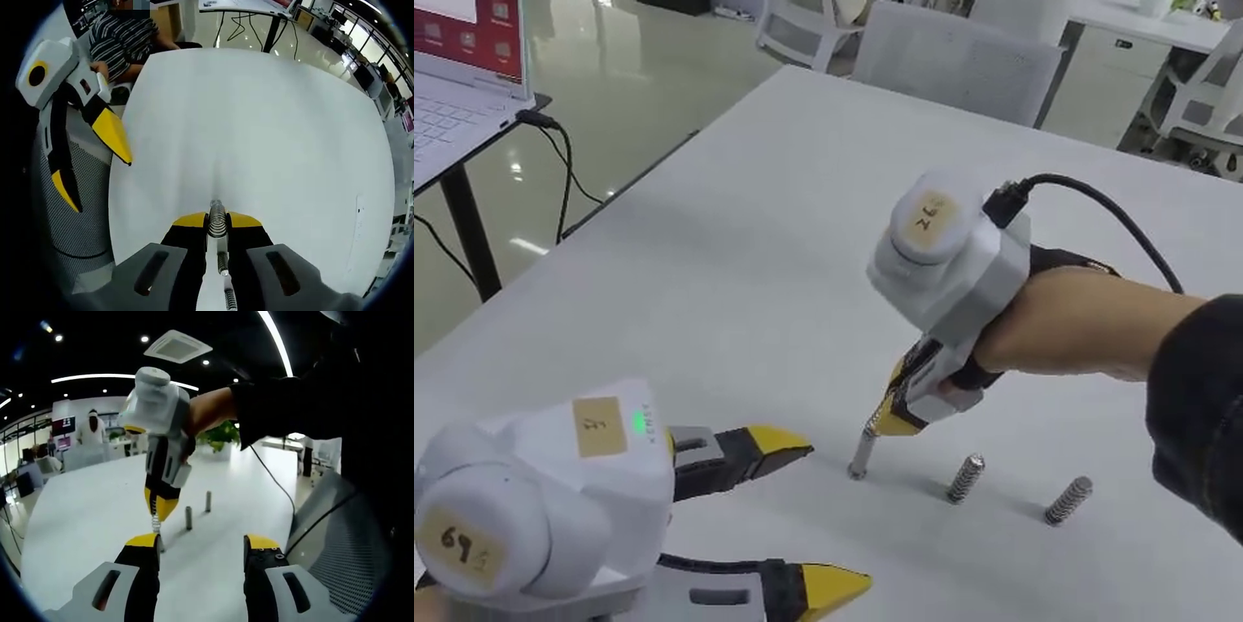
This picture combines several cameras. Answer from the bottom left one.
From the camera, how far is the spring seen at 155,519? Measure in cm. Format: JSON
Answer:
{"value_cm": 19.9}
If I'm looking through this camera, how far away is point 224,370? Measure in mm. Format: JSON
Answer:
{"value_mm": 3388}
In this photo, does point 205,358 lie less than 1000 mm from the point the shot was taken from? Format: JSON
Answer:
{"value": false}
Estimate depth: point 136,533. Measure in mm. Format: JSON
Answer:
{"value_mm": 262}
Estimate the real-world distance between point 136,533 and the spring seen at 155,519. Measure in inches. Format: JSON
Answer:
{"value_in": 4.6}
